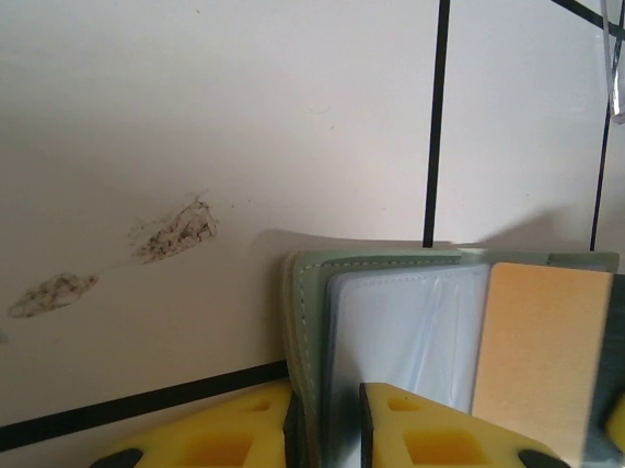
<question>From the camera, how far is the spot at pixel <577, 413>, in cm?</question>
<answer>12 centimeters</answer>
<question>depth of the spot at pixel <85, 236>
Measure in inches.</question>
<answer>3 inches</answer>
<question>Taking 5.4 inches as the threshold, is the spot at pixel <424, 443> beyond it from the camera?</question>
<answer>No</answer>
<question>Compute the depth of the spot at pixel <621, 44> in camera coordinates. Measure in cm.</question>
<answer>16 centimeters</answer>
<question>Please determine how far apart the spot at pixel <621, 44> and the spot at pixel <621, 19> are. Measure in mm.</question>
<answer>9 millimeters</answer>
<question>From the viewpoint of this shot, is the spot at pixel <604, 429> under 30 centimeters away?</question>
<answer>Yes</answer>
